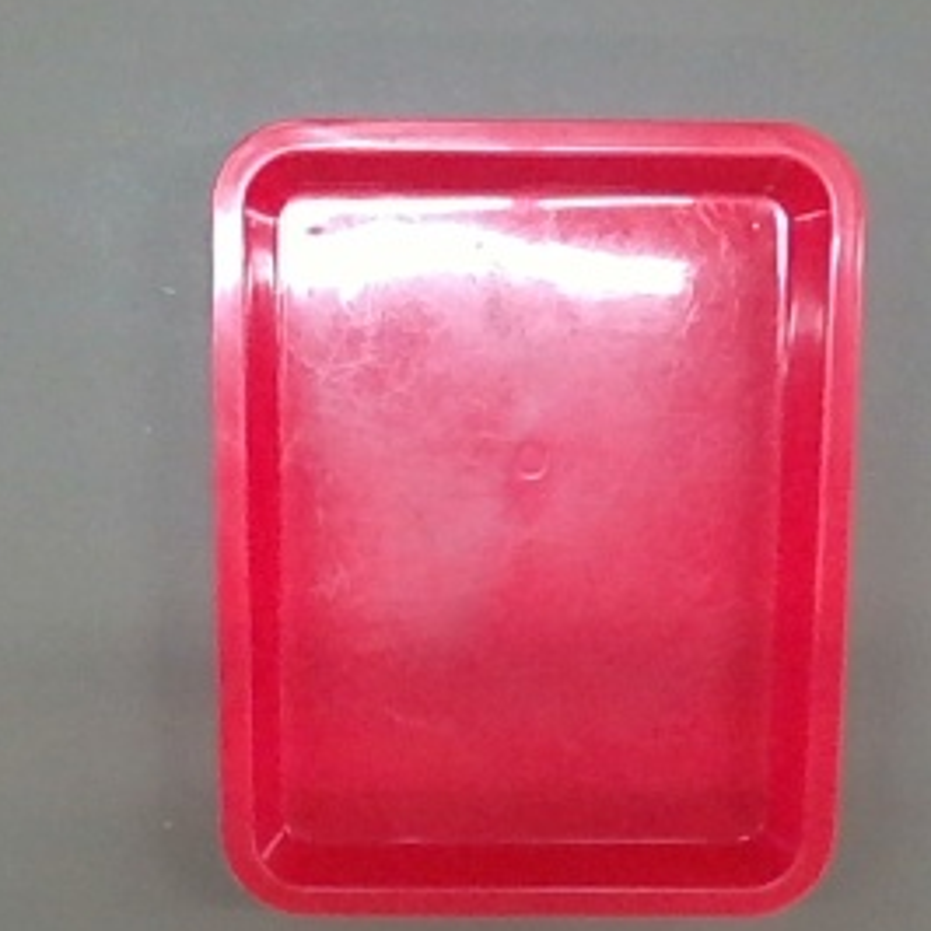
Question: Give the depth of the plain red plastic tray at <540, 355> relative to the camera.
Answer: Around 58.3 centimetres.

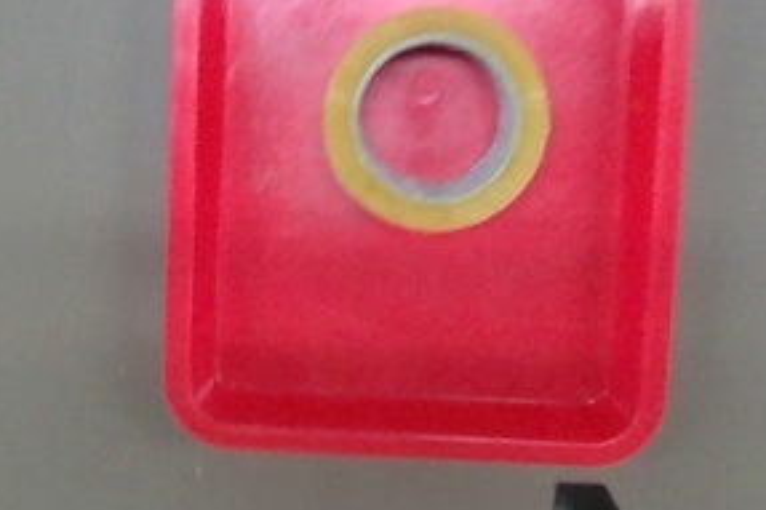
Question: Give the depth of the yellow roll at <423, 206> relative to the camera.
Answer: Around 55.1 centimetres.

